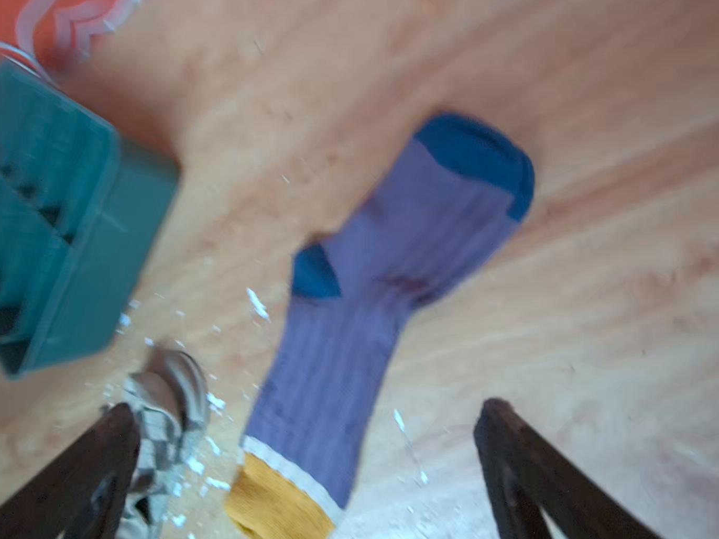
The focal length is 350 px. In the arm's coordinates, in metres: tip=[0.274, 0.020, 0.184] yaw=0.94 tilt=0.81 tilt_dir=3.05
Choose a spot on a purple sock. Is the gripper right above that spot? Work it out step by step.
Purple sock: at (367, 293)
Where the gripper would land: (424, 344)
Gap right in the image ≈ -0.037 m
Gap up in the image ≈ 0.031 m
Image right, in the arm's axes = (cos(yaw), sin(yaw)) = (cos(0.94), sin(0.94)) = (0.590, 0.808)
Image up, in the arm's axes = (-sin(yaw), cos(yaw)) = (-0.808, 0.590)
Move = gap right × image right + gap up × image up = -0.037 × (0.590, 0.808) + 0.031 × (-0.808, 0.590) = (-0.047, -0.012) m
New position = tip + move = (0.274, 0.020) + (-0.047, -0.012) = (0.227, 0.008) m
Distance to move = √((-0.047)² + (-0.012)²) = 0.049 m
Lined up (within 0.02 m)? 0.049 ≥ 0.02, so no
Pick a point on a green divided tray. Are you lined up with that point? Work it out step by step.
Green divided tray: at (122, 251)
Where the gripper would land: (424, 344)
Gap right in the image ≈ -0.273 m
Gap up in the image ≈ 0.070 m
Image right, in the arm's axes = (cos(yaw), sin(yaw)) = (cos(0.94), sin(0.94)) = (0.590, 0.808)
Image up, in the arm's axes = (-sin(yaw), cos(yaw)) = (-0.808, 0.590)
Move = gap right × image right + gap up × image up = -0.273 × (0.590, 0.808) + 0.070 × (-0.808, 0.590) = (-0.218, -0.179) m
New position = tip + move = (0.274, 0.020) + (-0.218, -0.179) = (0.056, -0.159) m
Distance to move = √((-0.218)² + (-0.179)²) = 0.282 m
Lined up (within 0.02 m)? 0.282 ≥ 0.02, so no
